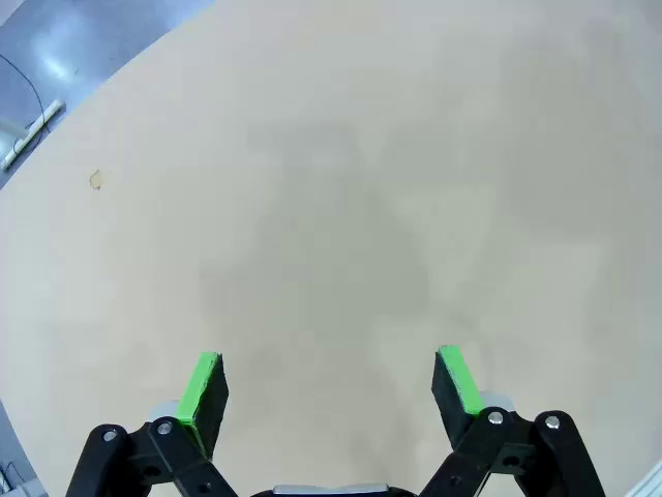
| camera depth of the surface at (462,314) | 243mm |
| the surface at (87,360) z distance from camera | 270mm |
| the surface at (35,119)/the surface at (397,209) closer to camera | the surface at (397,209) |
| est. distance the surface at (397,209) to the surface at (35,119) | 2069mm |
